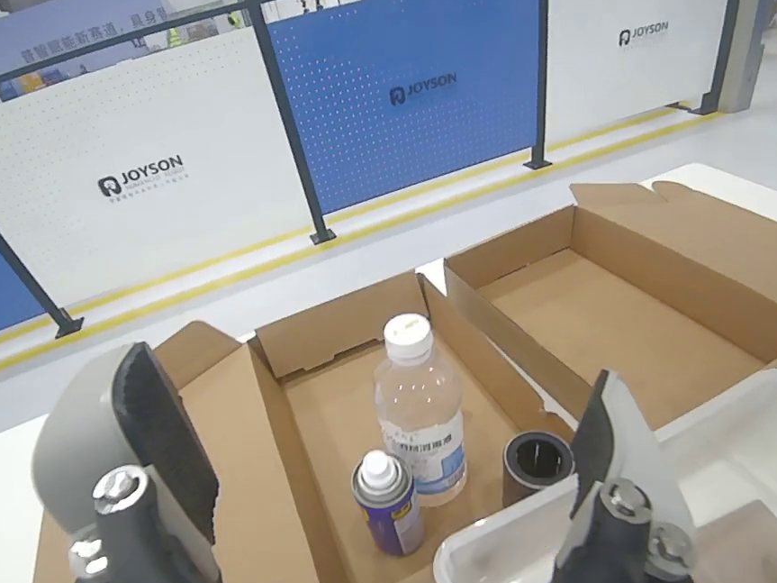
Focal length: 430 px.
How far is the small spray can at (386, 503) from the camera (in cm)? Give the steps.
Real size: about 3.9 cm
Edge pixels: (363, 514), (415, 491)
Size in pixels = sqrt((415 - 363)^2 + (514 - 491)^2) = 57 px
Distance from the camera = focal length * real size / size in pixels = 430 * 3.9 / 57 = 29.4 cm
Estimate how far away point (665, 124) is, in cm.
278.8
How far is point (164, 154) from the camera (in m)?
2.021
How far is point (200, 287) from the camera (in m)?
2.321
